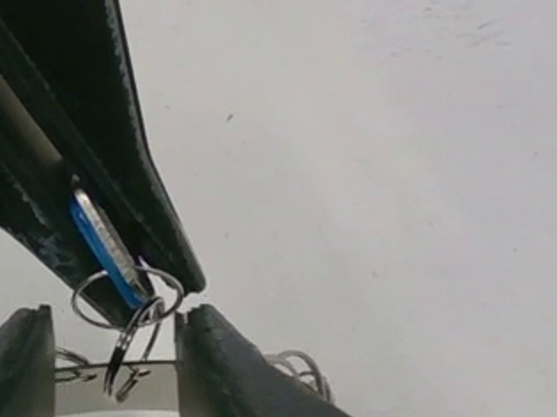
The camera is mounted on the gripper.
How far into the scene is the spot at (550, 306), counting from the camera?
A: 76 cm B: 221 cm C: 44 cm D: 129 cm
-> C
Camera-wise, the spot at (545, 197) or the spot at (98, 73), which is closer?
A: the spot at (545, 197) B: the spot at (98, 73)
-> B
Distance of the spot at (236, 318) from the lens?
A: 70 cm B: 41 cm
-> B
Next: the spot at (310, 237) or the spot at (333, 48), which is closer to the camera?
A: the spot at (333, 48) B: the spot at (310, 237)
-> B
